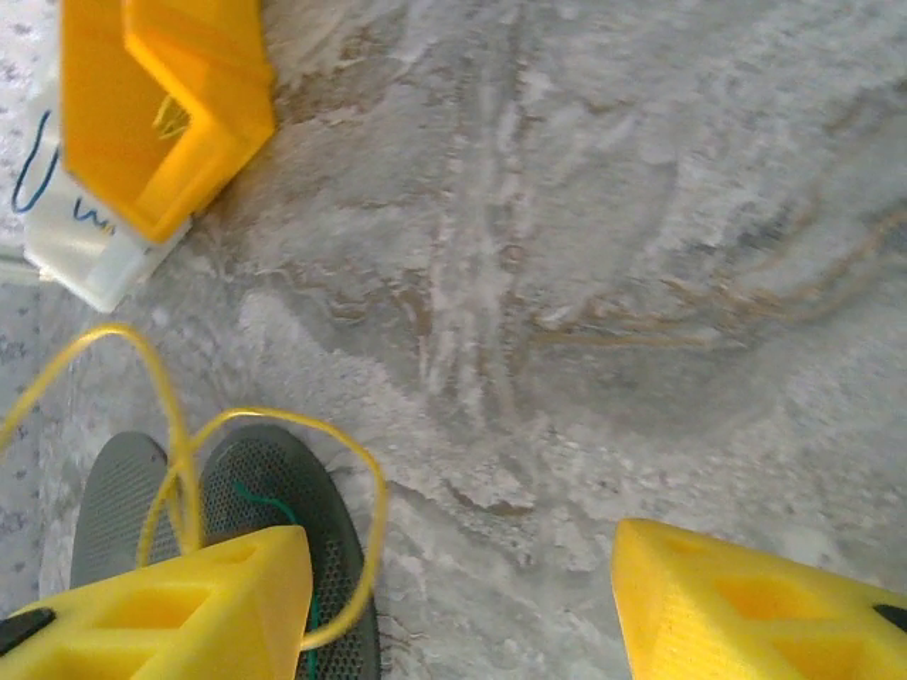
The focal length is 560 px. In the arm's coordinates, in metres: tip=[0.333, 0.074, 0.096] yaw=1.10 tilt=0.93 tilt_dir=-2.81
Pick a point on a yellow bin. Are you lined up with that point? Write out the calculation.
Yellow bin: pixel (167, 112)
Spot straight below the gripper: (667, 498)
Gap right in the image ≈ -0.296 m
Gap up in the image ≈ 0.227 m
Image right, in the arm's axes = (cos(yaw), sin(yaw)) = (cos(1.10), sin(1.10)) = (0.454, 0.891)
Image up, in the arm's axes = (-sin(yaw), cos(yaw)) = (-0.891, 0.454)
Move = gap right · image right + gap up · image up = -0.296 · (0.454, 0.891) + 0.227 · (-0.891, 0.454) = (-0.337, -0.161) m
Target = tip + move = (0.333, 0.074) + (-0.337, -0.161) = (-0.004, -0.087) m
Length of the move = √((-0.337)² + (-0.161)²) = 0.373 m
Lined up (within 0.02 m)? 0.373 ≥ 0.02, so no
